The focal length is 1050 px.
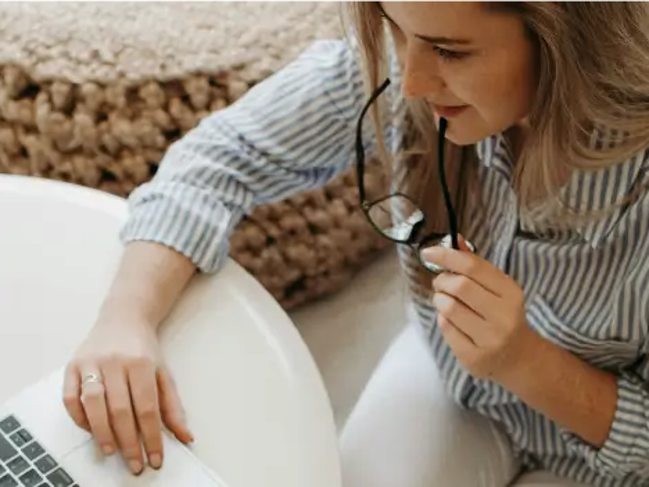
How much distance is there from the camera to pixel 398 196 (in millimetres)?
935

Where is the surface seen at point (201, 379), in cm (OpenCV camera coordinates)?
(-10, 11, 83)

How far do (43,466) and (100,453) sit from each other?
0.14ft

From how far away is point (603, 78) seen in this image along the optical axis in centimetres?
71

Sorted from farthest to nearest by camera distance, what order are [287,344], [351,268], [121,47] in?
1. [351,268]
2. [121,47]
3. [287,344]

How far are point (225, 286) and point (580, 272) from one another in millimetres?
299

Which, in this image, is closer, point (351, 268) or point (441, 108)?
point (441, 108)

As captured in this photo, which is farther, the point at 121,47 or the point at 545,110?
the point at 121,47

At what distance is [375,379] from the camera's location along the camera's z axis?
108 cm

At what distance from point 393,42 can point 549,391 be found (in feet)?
1.00

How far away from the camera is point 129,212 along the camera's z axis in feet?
3.14

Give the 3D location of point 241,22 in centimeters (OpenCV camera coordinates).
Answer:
(-10, -28, 131)

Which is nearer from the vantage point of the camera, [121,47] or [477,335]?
[477,335]

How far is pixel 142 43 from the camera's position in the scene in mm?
1256

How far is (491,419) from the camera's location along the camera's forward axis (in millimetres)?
1028

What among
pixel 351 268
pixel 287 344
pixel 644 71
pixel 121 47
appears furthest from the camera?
pixel 351 268

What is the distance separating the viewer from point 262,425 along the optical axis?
798 millimetres

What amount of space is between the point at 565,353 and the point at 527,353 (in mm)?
58

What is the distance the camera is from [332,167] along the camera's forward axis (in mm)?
1006

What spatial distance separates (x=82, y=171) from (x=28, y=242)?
376mm

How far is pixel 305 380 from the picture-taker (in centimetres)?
83

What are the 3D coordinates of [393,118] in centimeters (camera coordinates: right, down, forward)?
(6, -11, 92)

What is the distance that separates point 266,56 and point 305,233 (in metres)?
0.26
